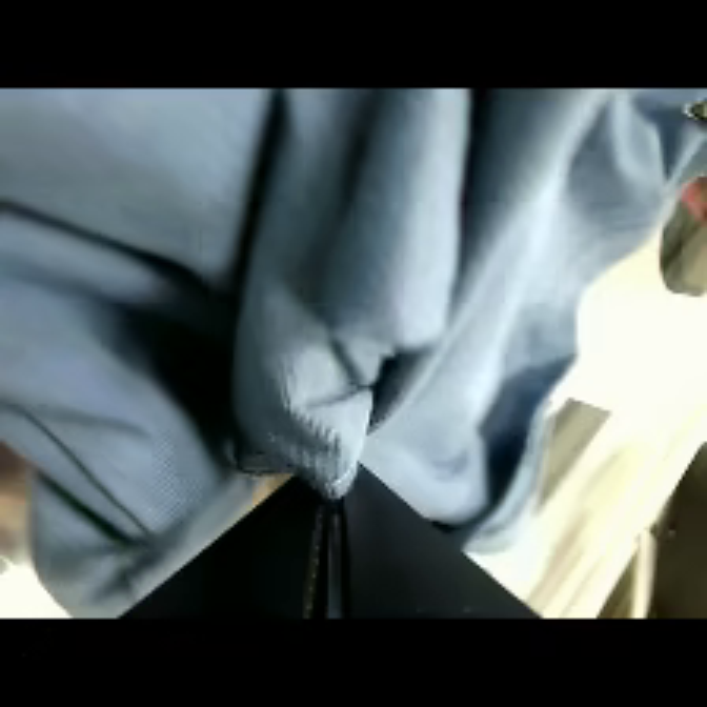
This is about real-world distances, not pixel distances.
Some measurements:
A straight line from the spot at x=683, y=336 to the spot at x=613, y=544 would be 145 mm long.
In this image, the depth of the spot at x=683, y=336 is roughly 501 mm.
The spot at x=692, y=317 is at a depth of 504 mm.
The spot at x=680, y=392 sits 526 mm from the camera.
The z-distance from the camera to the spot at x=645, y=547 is 506 mm.
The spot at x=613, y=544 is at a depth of 477 mm.
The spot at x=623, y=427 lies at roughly 454 mm from the camera.
